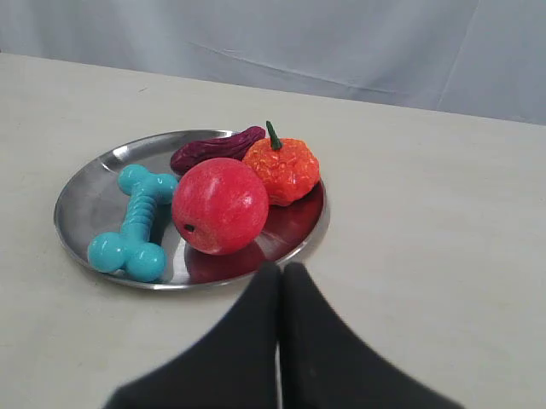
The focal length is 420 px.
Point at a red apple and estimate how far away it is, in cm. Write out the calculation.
Pixel: (220, 200)
Edge pixels: (185, 240), (254, 172)
Apparent size = √((254 - 185)² + (240 - 172)²) = 97 px
Physical size ≈ 8.0 cm
Distance from the camera = focal length · physical size / apparent size = 420 · 8.0 / 97 = 34.6 cm
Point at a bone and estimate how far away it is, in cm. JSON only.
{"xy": [128, 250], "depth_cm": 33.4}
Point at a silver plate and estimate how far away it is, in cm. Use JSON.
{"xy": [91, 204], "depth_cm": 42.0}
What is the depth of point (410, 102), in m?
0.961
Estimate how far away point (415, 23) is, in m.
0.871
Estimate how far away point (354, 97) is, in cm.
97.9
